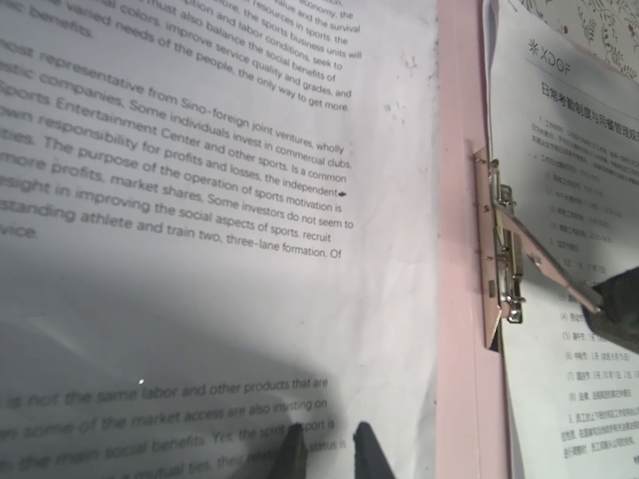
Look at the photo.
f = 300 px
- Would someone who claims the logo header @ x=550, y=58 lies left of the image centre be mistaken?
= yes
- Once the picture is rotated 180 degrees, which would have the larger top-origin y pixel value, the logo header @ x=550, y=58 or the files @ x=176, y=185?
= the logo header
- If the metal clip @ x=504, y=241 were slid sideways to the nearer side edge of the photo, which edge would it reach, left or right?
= right
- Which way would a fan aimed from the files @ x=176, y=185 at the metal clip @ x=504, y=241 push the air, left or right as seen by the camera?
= right
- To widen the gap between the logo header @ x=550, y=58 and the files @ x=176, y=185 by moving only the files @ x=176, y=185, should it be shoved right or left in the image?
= left
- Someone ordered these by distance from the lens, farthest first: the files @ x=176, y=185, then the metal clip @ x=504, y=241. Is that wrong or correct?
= wrong
